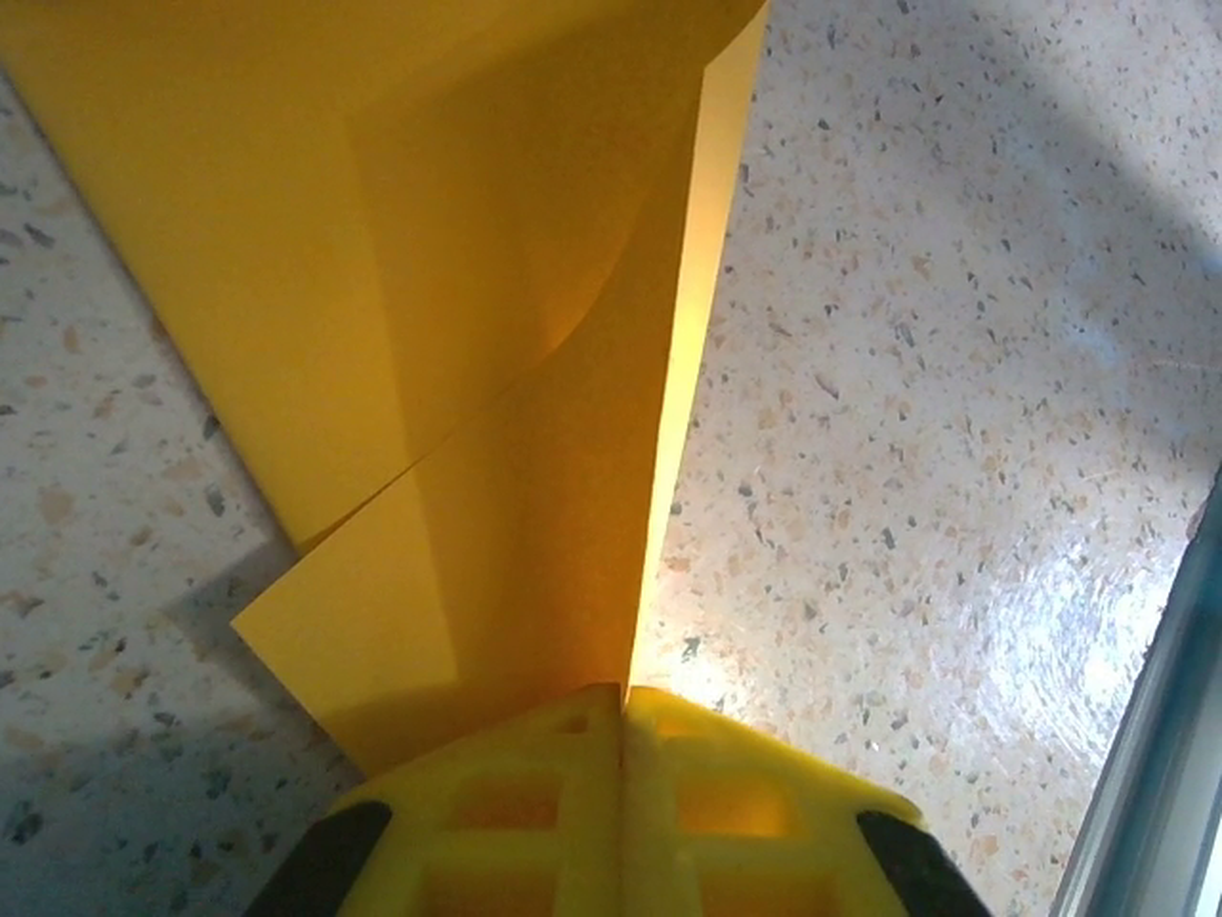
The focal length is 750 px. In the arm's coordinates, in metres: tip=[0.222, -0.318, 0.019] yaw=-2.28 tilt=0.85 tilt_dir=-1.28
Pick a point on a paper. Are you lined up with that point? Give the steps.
Paper: pixel (417, 230)
Spot straight below the gripper: (588, 722)
Error right in the image ≈ -0.029 m
Error up in the image ≈ 0.062 m
Image right, in the arm's axes = (cos(yaw), sin(yaw)) = (cos(-2.28), sin(-2.28)) = (-0.651, -0.759)
Image up, in the arm's axes = (-sin(yaw), cos(yaw)) = (0.759, -0.651)
Move = error right × image right + error up × image up = -0.029 × (-0.651, -0.759) + 0.062 × (0.759, -0.651) = (0.066, -0.018) m
Goal = tip + move = (0.222, -0.318) + (0.066, -0.018) = (0.288, -0.336) m
Length of the move = √(0.066² + (-0.018)²) = 0.068 m
Lined up (within 0.02 m)? 0.068 ≥ 0.02, so no
